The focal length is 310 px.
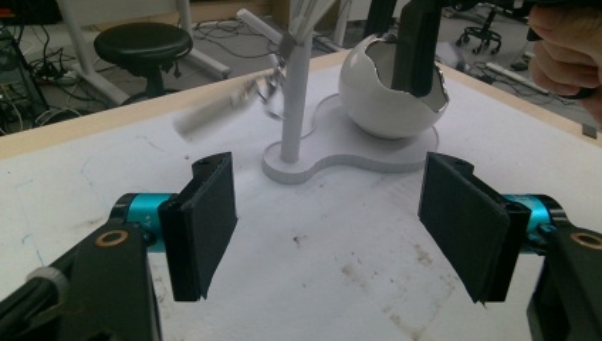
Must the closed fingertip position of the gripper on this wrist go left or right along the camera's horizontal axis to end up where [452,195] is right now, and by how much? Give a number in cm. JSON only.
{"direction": "right", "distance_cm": 3.5}

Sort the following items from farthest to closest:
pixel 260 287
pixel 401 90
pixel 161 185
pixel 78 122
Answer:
pixel 78 122, pixel 401 90, pixel 161 185, pixel 260 287

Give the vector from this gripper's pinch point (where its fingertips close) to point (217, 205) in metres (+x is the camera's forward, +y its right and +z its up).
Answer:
(-0.025, -0.034, -0.003)

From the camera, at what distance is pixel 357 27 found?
264.3 centimetres

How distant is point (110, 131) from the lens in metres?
0.359

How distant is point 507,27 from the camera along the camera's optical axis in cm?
347.3

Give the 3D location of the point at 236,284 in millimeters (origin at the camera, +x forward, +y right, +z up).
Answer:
(240, -51, -89)

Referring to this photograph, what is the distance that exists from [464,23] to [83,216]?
3999 millimetres

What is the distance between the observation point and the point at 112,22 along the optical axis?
1572 millimetres

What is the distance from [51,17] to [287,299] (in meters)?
2.485

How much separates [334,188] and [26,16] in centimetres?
254.9

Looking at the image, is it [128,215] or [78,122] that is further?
[78,122]

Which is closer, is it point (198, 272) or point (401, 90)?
point (198, 272)

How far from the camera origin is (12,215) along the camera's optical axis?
0.263 metres

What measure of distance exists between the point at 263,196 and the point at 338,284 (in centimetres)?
11.3

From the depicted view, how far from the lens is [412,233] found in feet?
0.983

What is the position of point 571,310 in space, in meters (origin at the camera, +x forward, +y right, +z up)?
(0.055, 0.049, -0.025)

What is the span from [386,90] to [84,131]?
1.141ft

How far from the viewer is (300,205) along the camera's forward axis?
0.308 metres

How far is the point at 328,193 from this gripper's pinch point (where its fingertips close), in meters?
0.214

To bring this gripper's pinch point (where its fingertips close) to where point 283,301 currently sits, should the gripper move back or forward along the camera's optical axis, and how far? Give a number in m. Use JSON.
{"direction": "forward", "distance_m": 0.121}

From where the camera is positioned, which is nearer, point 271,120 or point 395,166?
point 395,166

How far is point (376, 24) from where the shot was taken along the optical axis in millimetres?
1258

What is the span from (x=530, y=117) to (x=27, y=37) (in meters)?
2.490

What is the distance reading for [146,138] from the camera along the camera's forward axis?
357mm

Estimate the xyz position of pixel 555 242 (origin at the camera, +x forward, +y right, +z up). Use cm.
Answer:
(6.6, 5.5, -1.6)

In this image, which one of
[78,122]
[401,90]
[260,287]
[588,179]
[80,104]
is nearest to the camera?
[260,287]
